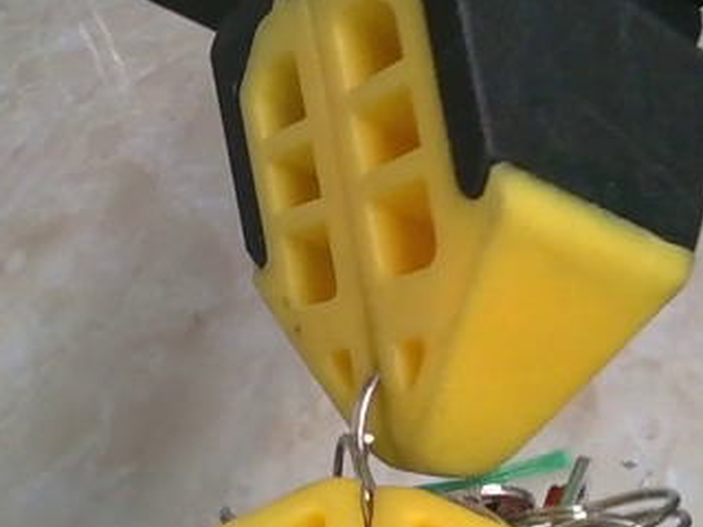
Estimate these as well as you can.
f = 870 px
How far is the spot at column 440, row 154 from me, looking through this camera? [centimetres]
9.4 centimetres
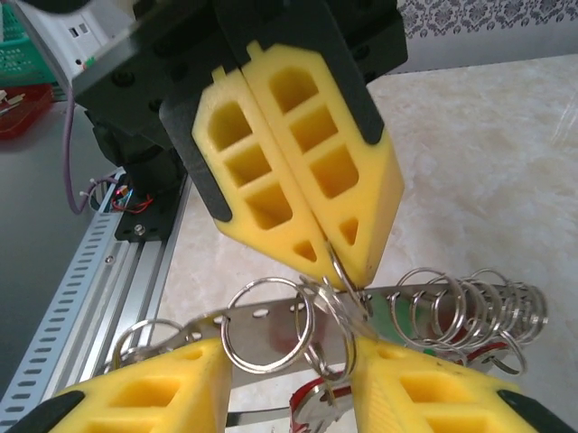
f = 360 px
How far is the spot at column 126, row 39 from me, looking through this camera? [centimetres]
10.0 centimetres
